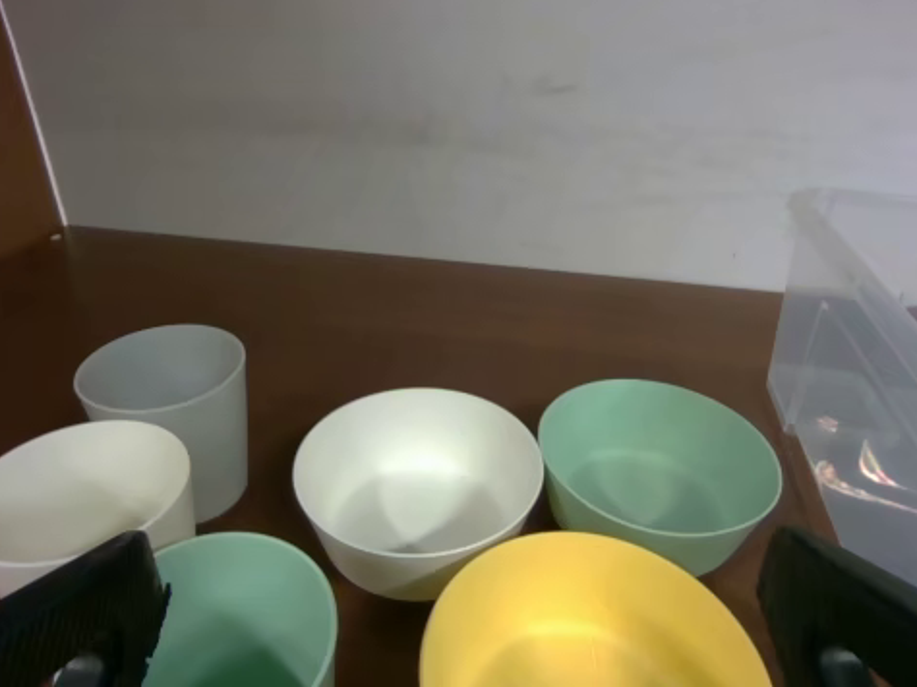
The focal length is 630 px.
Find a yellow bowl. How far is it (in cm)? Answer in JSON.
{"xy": [567, 610], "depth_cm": 26.6}
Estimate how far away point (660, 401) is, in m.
0.37
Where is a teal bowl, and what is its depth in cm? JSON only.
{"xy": [666, 480], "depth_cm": 36.1}
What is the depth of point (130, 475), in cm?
26.9
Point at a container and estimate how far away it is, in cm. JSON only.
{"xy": [416, 463], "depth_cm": 35.6}
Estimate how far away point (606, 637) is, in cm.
26.3
